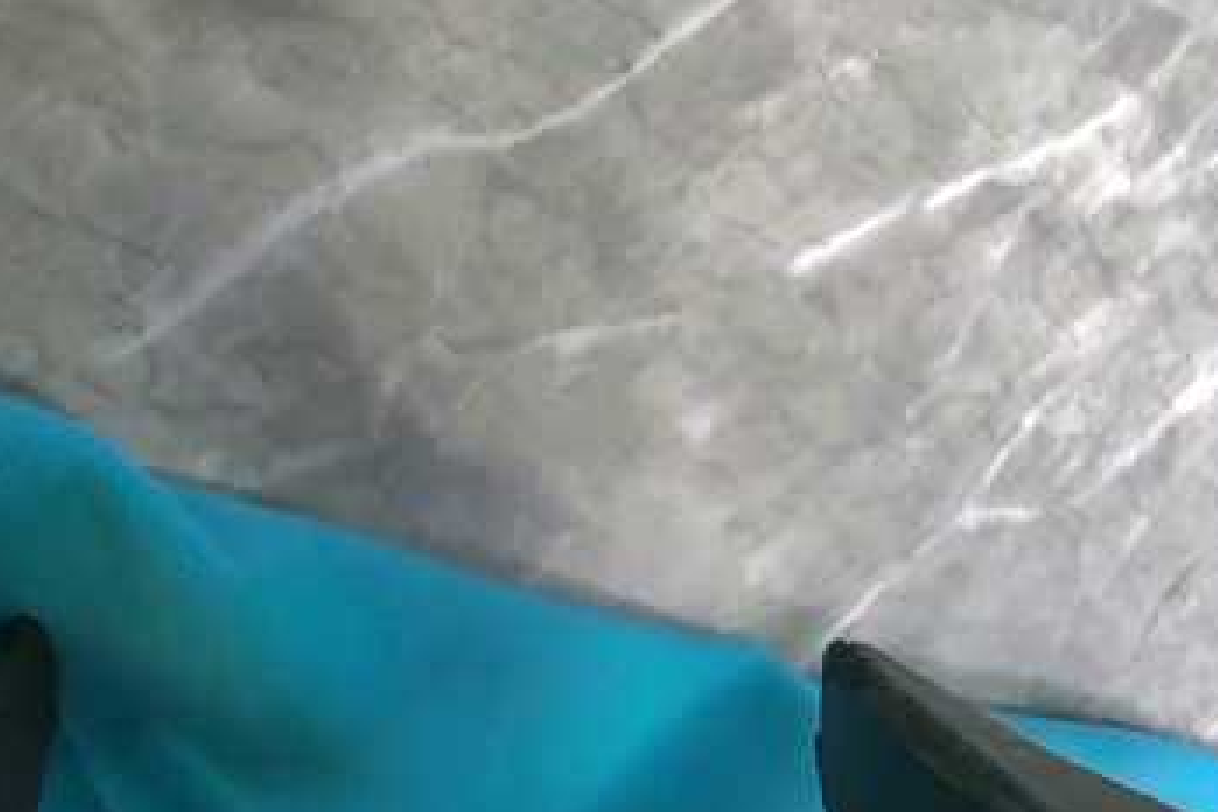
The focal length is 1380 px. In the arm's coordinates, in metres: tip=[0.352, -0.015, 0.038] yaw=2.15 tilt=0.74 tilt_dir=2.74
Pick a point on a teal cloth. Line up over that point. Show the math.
Teal cloth: at (365, 775)
Where the gripper would land: (323, 579)
Gap right in the picture ~ 0.003 m
Gap up in the picture ~ -0.030 m
Picture right, in the arm's axes = (cos(yaw), sin(yaw)) = (cos(2.15), sin(2.15)) = (-0.547, 0.837)
Picture up, in the arm's axes = (-sin(yaw), cos(yaw)) = (-0.837, -0.547)
Move = gap right * picture right + gap up * picture up = 0.003 * (-0.547, 0.837) + (-0.030) * (-0.837, -0.547) = (0.023, 0.019) m
Goal = tip + move = (0.352, -0.015) + (0.023, 0.019) = (0.375, 0.004) m
Length of the move = sqrt(0.023**2 + 0.019**2) = 0.030 m
Already lined up (within 0.02 m)? 0.030 >= 0.02, so no
